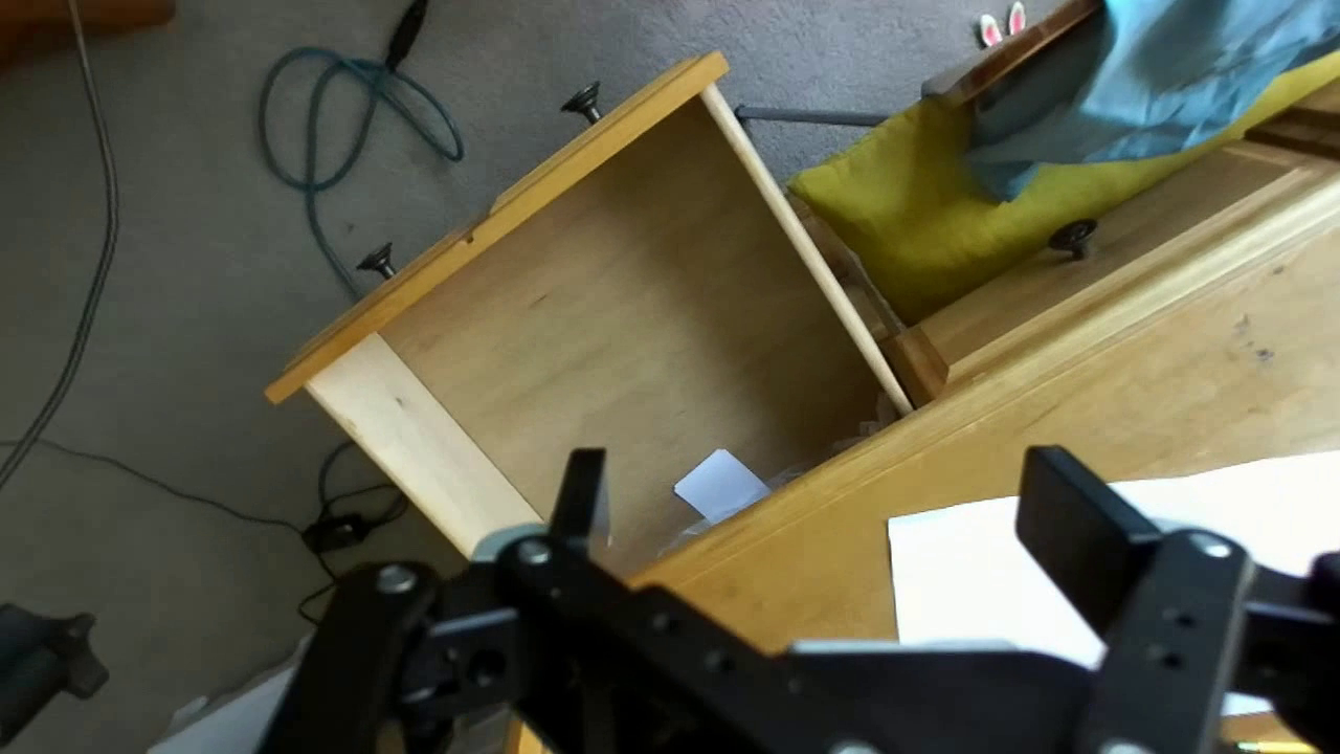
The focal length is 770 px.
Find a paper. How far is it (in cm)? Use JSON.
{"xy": [718, 488], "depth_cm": 67.0}
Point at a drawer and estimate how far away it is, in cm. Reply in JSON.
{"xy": [630, 320], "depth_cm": 61.0}
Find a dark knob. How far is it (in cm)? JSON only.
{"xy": [1072, 237], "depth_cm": 50.3}
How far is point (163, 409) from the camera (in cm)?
133.5
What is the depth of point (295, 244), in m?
1.193
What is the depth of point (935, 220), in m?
0.649
